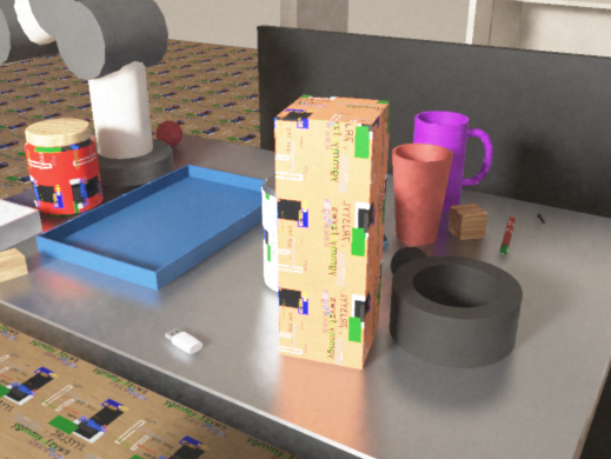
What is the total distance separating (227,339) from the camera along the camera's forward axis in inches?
23.87

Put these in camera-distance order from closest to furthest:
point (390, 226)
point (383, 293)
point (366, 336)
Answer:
point (366, 336)
point (383, 293)
point (390, 226)

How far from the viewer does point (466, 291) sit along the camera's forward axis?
0.640m

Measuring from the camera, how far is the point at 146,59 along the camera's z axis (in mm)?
919

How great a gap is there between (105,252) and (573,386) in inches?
19.44

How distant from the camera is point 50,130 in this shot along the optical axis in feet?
2.698

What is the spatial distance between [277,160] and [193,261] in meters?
0.255

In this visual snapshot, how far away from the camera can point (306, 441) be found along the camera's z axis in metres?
0.503

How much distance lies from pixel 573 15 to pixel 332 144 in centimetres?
176.2

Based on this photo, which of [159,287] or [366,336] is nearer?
[366,336]

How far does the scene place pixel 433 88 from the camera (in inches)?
46.45

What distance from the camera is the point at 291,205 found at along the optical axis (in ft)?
1.714

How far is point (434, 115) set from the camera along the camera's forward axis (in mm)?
877

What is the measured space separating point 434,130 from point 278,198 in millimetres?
362

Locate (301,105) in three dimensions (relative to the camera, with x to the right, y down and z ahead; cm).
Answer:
(-0.3, -9.6, 52.5)

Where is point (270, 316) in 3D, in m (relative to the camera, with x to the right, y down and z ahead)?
(-0.033, 0.082, 0.642)
